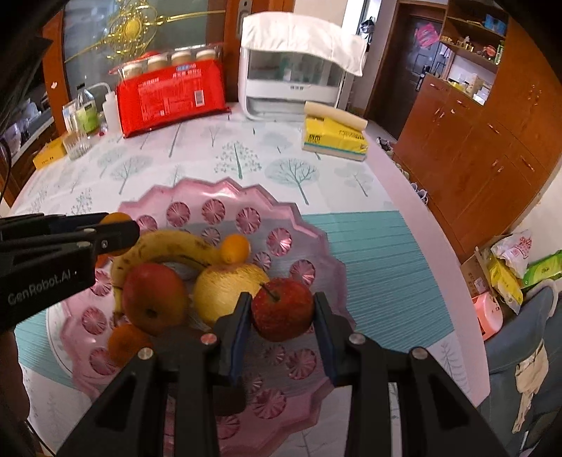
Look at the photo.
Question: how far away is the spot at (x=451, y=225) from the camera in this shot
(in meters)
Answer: 1.357 meters.

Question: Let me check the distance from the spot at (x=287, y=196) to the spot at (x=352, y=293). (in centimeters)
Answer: 17.5 centimeters.

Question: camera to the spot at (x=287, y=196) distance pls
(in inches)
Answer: 12.9 inches.

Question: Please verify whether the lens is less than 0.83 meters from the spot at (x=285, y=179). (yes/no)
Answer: Yes.

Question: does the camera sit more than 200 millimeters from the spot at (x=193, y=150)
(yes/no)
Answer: Yes.

